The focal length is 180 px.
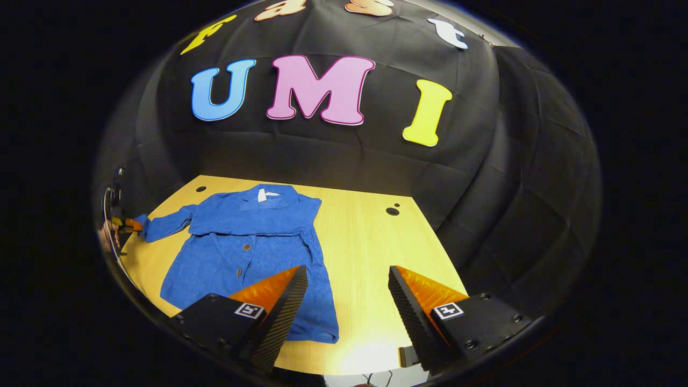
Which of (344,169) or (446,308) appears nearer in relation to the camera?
(446,308)

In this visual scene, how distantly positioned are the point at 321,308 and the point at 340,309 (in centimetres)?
4.2

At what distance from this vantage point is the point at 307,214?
0.556 m

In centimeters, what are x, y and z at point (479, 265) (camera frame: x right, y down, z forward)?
(71.9, 41.0, 63.4)

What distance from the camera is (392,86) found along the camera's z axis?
470 millimetres

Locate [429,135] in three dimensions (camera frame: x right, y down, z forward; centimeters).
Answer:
(34.3, -28.8, 59.4)

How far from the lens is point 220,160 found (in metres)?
0.640

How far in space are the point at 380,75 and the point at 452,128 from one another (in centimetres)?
38.7

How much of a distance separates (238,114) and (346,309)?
31.71 inches

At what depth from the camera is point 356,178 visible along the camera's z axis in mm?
745

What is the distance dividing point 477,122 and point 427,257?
69.8 centimetres

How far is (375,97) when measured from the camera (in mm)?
501

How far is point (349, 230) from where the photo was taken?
538 mm

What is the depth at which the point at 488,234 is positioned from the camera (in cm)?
63.1

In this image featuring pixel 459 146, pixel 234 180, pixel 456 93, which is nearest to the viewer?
pixel 456 93

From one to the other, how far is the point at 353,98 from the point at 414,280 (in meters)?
0.609

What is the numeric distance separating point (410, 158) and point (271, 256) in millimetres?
653

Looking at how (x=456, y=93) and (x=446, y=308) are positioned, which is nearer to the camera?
(x=446, y=308)

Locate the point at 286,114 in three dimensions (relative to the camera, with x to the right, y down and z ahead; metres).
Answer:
(-0.214, -0.346, 0.532)

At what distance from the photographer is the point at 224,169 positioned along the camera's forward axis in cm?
67.7

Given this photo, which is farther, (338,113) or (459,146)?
(459,146)

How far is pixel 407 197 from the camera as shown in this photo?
0.818 metres

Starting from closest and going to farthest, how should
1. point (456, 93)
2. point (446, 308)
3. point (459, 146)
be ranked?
1. point (446, 308)
2. point (456, 93)
3. point (459, 146)
